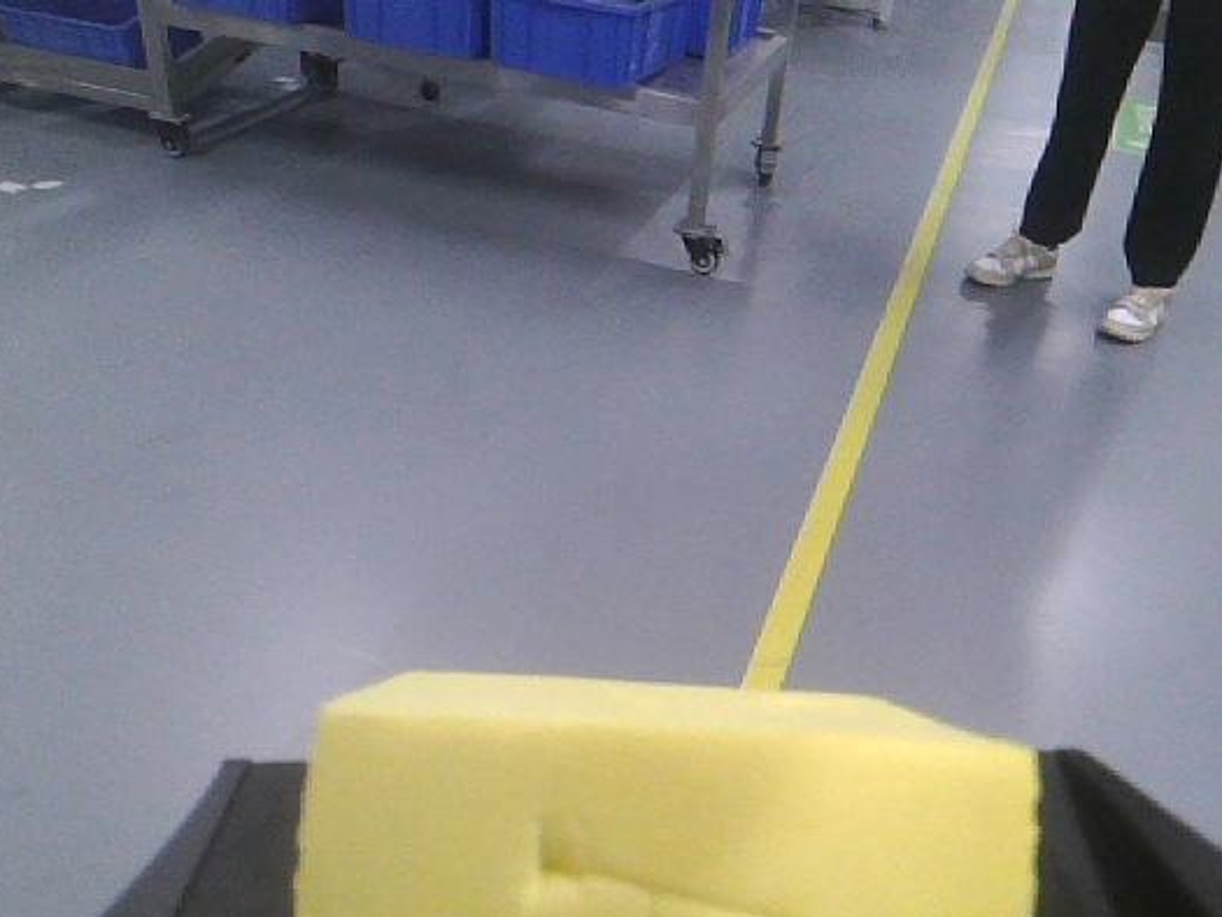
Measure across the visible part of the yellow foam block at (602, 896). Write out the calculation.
True span ≈ 5.6 cm
Edges: (299, 896), (1032, 896)
Apparent span = 1032 - 299 = 733 px
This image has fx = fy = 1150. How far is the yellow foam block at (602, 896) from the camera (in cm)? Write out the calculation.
Distance = focal length · true span / apparent span = 1150 · 5.6 / 733 = 8.8 cm
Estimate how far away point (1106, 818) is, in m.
0.10
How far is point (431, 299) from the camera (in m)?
2.43
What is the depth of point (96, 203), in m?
2.65
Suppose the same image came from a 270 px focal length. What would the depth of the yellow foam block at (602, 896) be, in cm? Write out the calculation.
Distance = focal length · true span / apparent span = 270 · 5.6 / 733 = 2.1 cm
